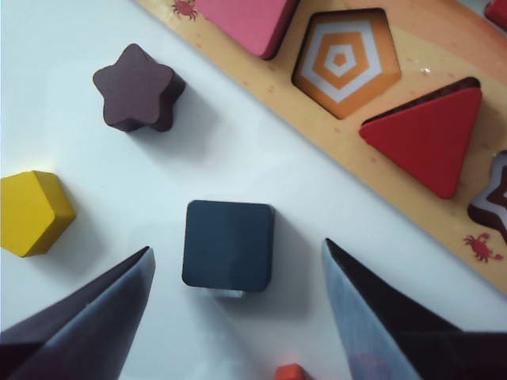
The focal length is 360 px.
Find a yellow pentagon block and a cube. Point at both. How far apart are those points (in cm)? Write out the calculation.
Yellow pentagon block: at (32, 212), depth ~ 14.6 cm
Cube: at (227, 246), depth ~ 13.1 cm
Difference across the image ~ 8.1 cm
Depth difference = 14.6 - 13.1 = 1.5 cm
Distance = sqrt(difference across the image**2 + depth difference**2) = sqrt(8.1**2 + 1.5**2) = 8.2 cm
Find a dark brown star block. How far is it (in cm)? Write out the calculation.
Position in the image: (136, 88)
Edges: (100, 69), (173, 120)
Size in the image = sqrt((173 - 100)**2 + (120 - 69)**2) = 89 px
Physical size ~ 3.5 cm
Depth = focal length * physical size / size in the image = 360 * 3.5 / 89 = 14.2 cm
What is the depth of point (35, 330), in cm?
7.0
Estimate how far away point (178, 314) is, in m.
0.150
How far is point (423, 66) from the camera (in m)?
0.116
